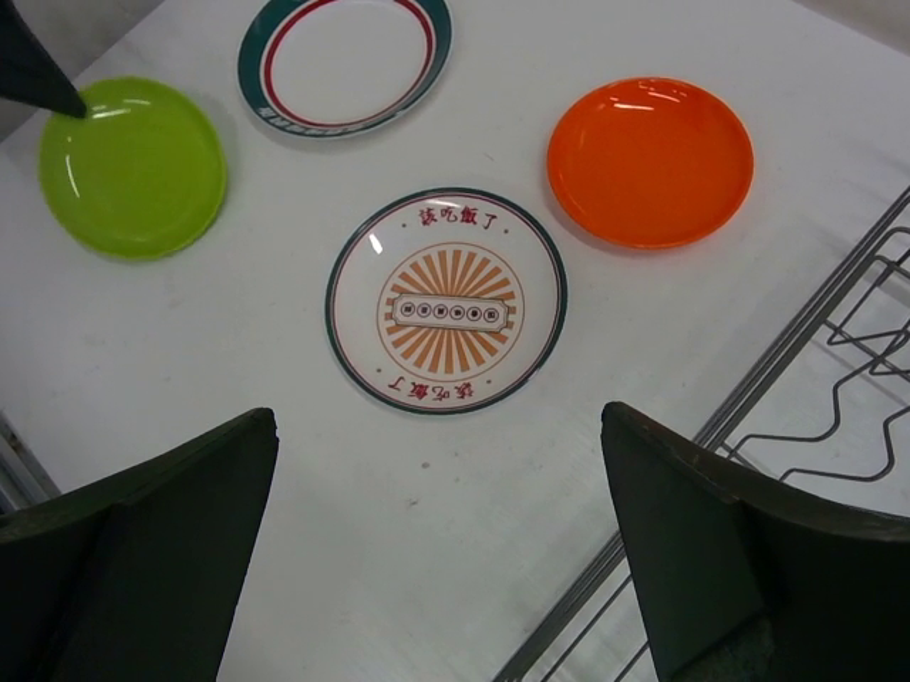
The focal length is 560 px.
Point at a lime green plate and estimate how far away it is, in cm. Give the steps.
Location: (134, 174)
Edges: (66, 227), (201, 112)
Size in the image = sqrt((201 - 66)**2 + (227 - 112)**2) = 177 px
Actual size ~ 15.3 cm
Distance = focal length * actual size / size in the image = 560 * 15.3 / 177 = 48.4 cm
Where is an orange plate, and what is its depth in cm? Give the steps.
Location: (649, 159)
Edges: (548, 163), (752, 163)
Size in the image = 752 - 548 = 204 px
Actual size ~ 15.1 cm
Distance = focal length * actual size / size in the image = 560 * 15.1 / 204 = 41.5 cm
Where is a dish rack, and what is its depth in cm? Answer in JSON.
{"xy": [814, 418], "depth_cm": 36.7}
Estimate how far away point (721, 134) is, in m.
0.428
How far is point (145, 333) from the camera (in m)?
0.457
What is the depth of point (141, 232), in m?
0.480
